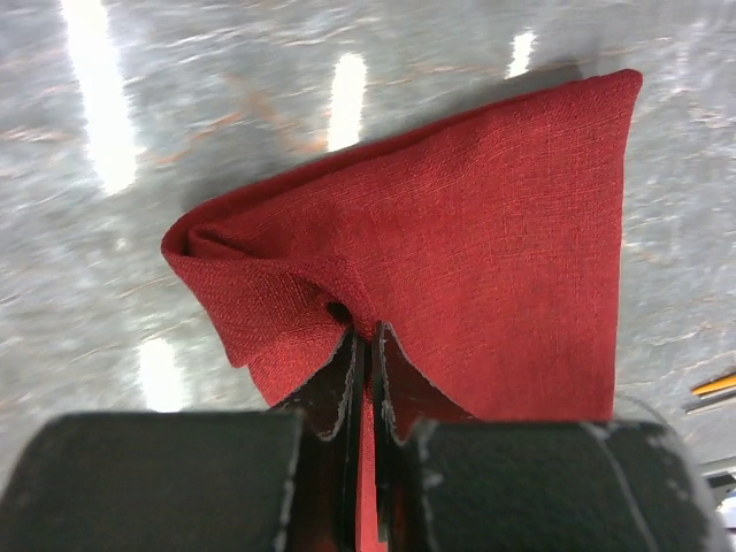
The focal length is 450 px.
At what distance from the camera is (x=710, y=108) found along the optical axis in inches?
7.78

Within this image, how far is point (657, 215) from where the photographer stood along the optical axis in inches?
8.90

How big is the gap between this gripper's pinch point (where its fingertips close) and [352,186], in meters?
0.053

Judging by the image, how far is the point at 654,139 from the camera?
19.9 cm

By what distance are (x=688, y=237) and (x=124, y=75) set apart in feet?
0.887

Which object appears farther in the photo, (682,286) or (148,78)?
(682,286)

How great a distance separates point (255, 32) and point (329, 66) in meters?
0.024

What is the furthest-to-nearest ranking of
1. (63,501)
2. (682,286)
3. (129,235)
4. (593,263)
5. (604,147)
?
(682,286), (593,263), (604,147), (129,235), (63,501)

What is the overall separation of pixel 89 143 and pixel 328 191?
7.7cm

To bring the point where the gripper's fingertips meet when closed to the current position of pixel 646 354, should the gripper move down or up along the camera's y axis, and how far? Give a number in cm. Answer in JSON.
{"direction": "down", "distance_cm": 3.3}

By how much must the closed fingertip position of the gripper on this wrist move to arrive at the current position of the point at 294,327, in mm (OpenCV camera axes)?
(-26, -1, 7)

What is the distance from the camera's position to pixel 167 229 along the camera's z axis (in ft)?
0.531

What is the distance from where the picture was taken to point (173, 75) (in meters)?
0.135

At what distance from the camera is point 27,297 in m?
0.161

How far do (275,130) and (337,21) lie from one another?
0.130 feet

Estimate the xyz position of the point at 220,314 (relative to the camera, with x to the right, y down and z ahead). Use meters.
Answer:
(-0.052, 0.012, 0.150)

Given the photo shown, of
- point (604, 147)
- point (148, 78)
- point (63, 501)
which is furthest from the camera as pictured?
point (604, 147)

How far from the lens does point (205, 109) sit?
143 mm

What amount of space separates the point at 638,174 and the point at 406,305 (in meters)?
0.125

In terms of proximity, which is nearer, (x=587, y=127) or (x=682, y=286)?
(x=587, y=127)

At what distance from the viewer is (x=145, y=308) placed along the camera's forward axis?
0.582 feet

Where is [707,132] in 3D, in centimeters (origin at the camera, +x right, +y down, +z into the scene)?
(15.3, -6.7, 20.5)

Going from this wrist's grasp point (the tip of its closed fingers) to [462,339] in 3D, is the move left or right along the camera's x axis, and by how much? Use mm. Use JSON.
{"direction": "right", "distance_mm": 45}

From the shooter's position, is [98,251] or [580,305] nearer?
[98,251]

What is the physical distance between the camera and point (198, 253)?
153 mm

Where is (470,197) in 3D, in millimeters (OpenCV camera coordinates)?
(39, -32, 181)

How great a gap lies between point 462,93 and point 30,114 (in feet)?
0.454
